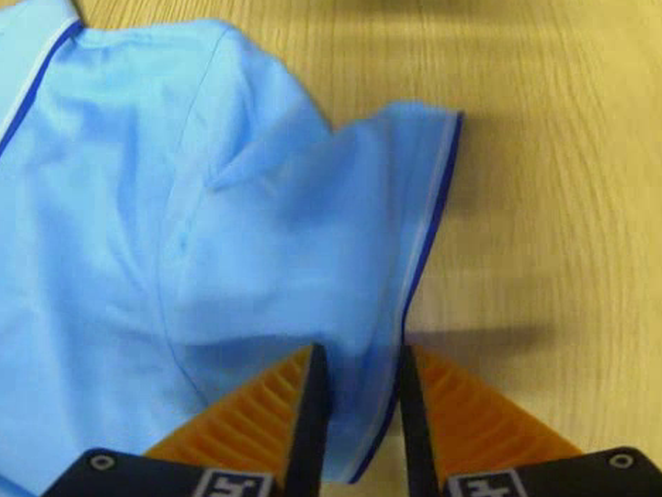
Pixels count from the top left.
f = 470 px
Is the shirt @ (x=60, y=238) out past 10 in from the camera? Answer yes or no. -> No
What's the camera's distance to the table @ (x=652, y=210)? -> Approx. 5.4 in
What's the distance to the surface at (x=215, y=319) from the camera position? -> Approx. 5.6 in
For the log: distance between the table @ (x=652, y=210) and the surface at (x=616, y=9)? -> Approx. 4.4 in
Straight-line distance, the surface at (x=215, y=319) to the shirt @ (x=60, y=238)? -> Approx. 2.7 in
